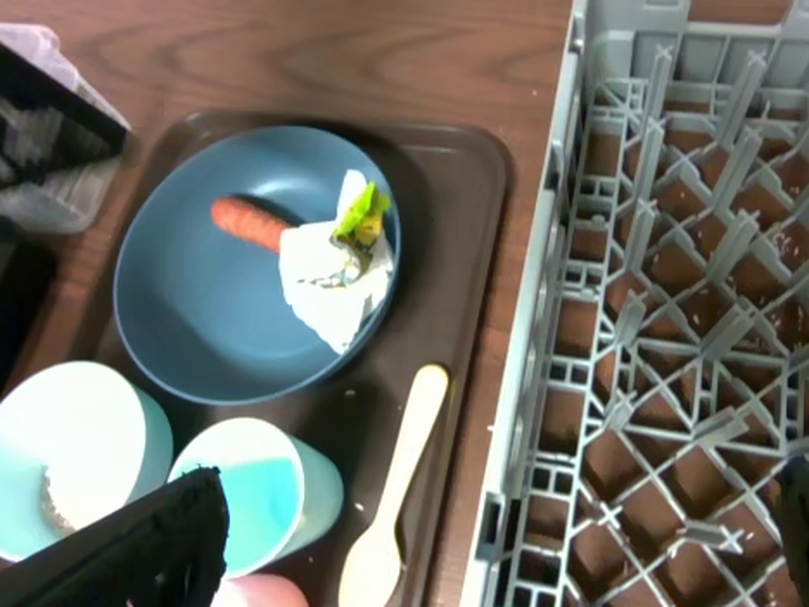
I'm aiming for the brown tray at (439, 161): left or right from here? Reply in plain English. The answer is left.
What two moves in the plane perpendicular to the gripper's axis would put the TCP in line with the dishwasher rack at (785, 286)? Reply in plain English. Aligning the claw with the dishwasher rack at (785, 286) in the gripper frame takes 7.5 inches right and 2.6 inches down.
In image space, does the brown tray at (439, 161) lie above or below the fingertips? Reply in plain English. The brown tray at (439, 161) appears above the fingertips in the shot.
